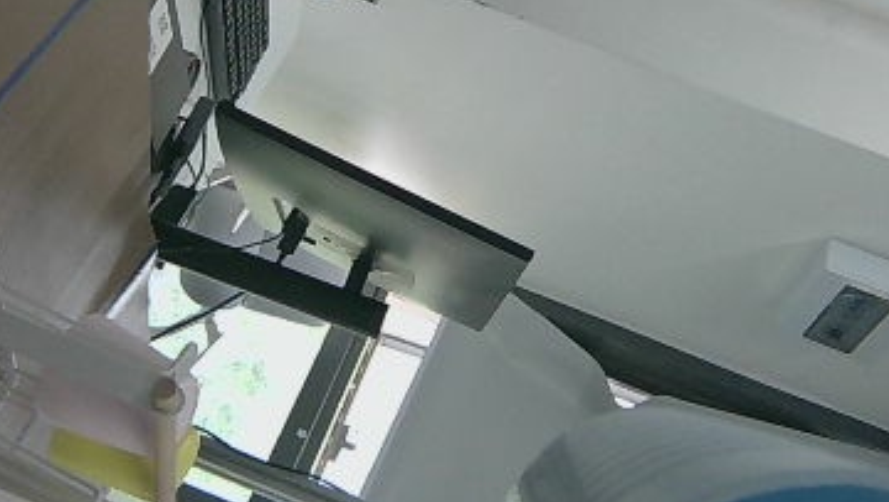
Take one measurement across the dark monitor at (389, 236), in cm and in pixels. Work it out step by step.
Physical size: about 31.2 cm
Edges: (226, 158), (507, 293)
Apparent size = sqrt((507 - 226)^2 + (293 - 158)^2) = 312 px
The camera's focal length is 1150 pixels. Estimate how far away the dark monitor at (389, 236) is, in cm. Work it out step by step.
Distance = focal length * physical size / apparent size = 1150 * 31.2 / 312 = 115.0 cm
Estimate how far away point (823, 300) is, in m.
2.648
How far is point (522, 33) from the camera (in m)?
2.462
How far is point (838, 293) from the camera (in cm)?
260.9
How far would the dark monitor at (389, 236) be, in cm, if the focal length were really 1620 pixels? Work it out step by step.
Distance = focal length * physical size / apparent size = 1620 * 31.2 / 312 = 162.0 cm
